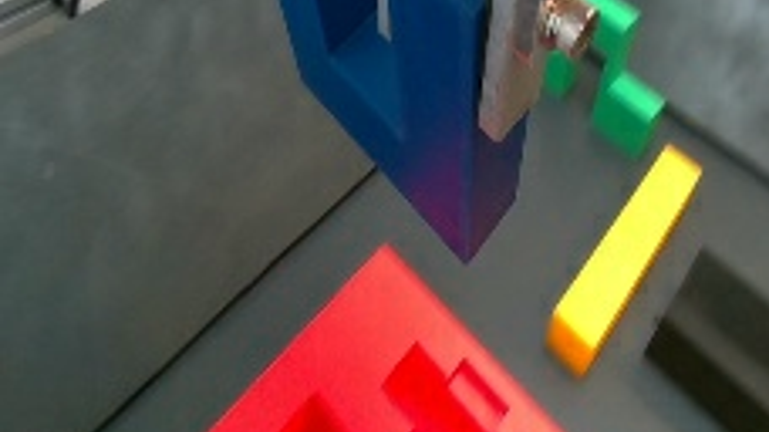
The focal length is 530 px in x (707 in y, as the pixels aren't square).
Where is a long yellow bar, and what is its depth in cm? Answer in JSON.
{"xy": [581, 318], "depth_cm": 41.5}
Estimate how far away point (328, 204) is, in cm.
50.1
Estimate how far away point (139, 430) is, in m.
0.39
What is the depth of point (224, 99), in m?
0.45
